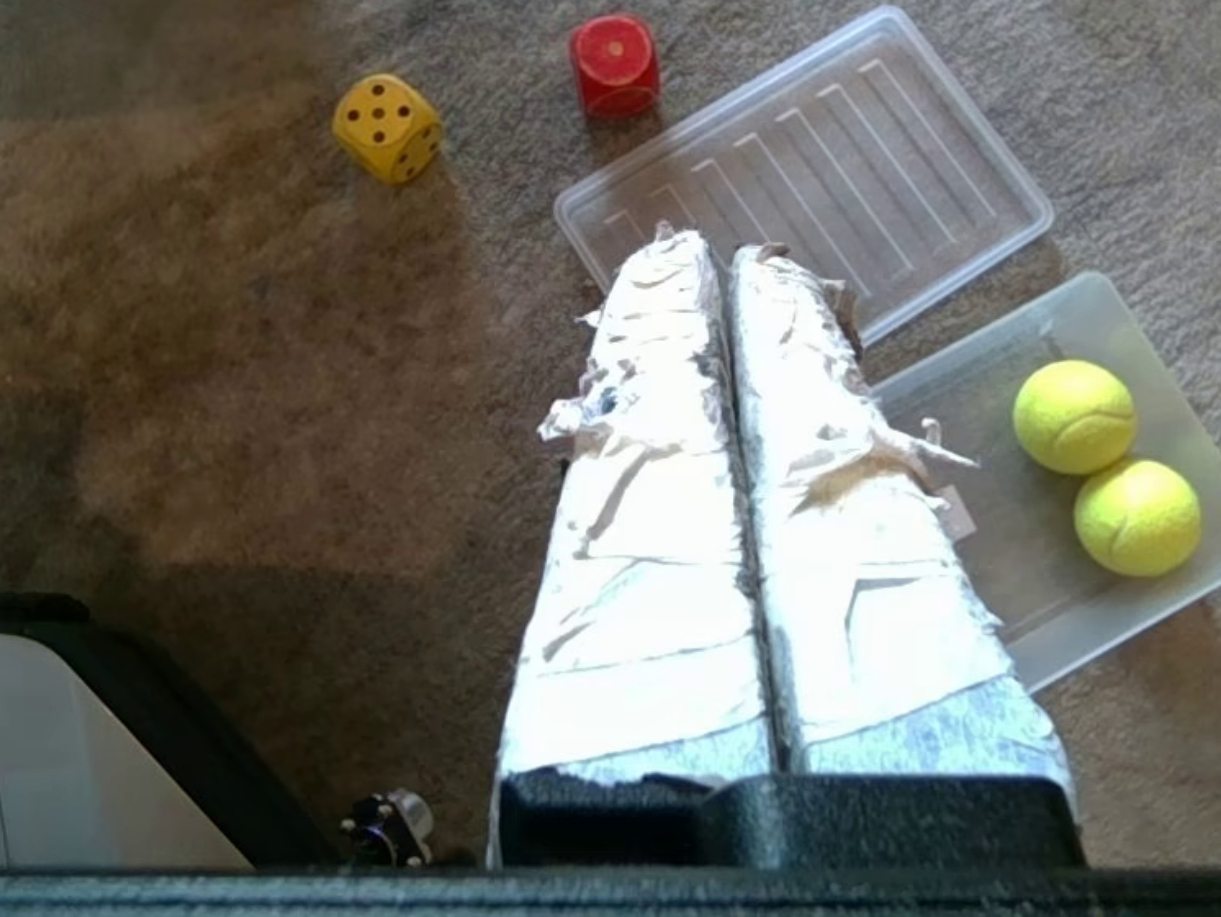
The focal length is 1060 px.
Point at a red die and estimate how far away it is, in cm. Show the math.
Position in the image: (614, 43)
Edge pixels: (606, 17), (625, 115)
Size in pixels = √((625 − 606)² + (115 − 17)²) = 100 px
True size ≈ 6.1 cm
Depth = focal length × true size / size in pixels = 1060 × 6.1 / 100 = 64.7 cm
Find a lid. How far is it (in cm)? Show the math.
Position in the image: (847, 162)
Edge pixels: (733, 91), (876, 337)
Size in pixels = √((876 − 733)² + (337 − 91)²) = 285 px
True size ≈ 18.6 cm
Depth = focal length × true size / size in pixels = 1060 × 18.6 / 285 = 69.2 cm
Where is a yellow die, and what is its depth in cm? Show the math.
Position in the image: (388, 130)
Edge pixels: (350, 89), (427, 166)
Size in pixels = √((427 − 350)² + (166 − 89)²) = 109 px
True size ≈ 6.4 cm
Depth = focal length × true size / size in pixels = 1060 × 6.4 / 109 = 62.2 cm
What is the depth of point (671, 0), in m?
0.71
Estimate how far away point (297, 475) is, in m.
0.64
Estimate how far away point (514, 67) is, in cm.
70.3
